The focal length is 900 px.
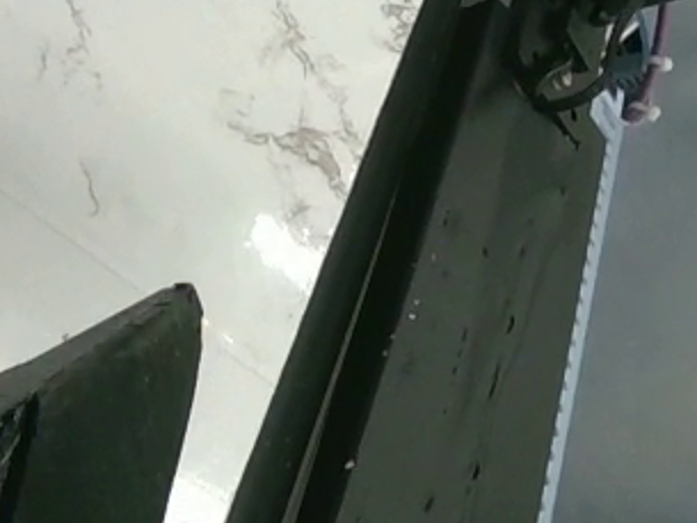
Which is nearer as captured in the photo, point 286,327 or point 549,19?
point 286,327

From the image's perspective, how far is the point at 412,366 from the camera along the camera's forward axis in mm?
315

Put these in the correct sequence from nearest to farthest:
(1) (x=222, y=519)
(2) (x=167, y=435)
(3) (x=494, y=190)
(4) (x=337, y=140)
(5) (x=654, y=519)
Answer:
(2) (x=167, y=435)
(1) (x=222, y=519)
(4) (x=337, y=140)
(3) (x=494, y=190)
(5) (x=654, y=519)

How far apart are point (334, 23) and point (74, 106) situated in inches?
4.23

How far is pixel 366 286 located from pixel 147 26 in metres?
0.116

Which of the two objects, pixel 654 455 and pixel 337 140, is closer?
pixel 337 140

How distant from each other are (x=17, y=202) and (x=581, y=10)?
29.3 centimetres

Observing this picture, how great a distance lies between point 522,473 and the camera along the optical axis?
0.356 metres

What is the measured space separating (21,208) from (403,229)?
14.7cm

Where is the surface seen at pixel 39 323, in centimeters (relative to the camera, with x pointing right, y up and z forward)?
(-6.8, -1.3, 21.2)

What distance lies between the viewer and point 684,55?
1.885ft

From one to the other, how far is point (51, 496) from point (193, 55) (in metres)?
0.171

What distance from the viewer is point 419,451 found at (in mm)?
311

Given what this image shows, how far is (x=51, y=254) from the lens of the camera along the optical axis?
8.48 inches

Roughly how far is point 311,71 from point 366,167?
0.136 ft

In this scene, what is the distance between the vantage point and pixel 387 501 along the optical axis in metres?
0.297

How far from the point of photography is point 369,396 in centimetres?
29.7

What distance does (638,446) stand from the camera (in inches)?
17.75

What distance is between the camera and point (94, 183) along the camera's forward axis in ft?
0.740

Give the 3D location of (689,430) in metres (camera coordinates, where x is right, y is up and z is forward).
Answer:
(0.198, -0.099, 0.509)

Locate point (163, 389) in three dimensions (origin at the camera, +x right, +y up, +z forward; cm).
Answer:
(-2.6, -1.8, 13.6)

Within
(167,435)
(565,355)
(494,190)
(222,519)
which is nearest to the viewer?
(167,435)

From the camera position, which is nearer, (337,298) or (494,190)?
(337,298)
